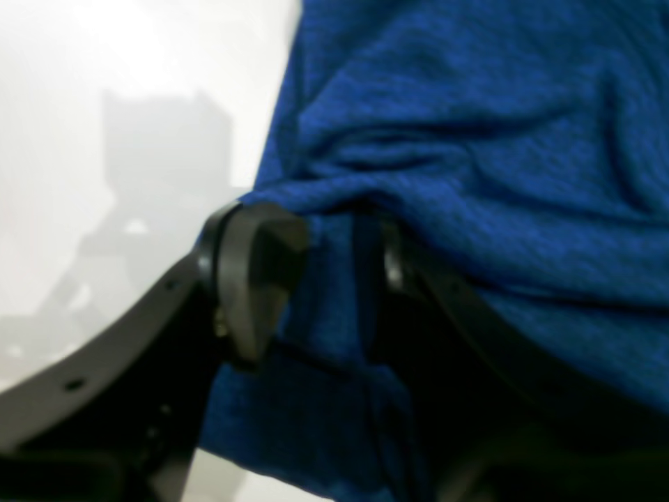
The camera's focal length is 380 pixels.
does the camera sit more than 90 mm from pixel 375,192 Yes.
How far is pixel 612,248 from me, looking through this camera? 11 cm.
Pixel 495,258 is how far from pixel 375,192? 4 cm.
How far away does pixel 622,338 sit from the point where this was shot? 12 cm.
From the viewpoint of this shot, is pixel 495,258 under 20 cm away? Yes.
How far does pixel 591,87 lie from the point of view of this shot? 11 cm.
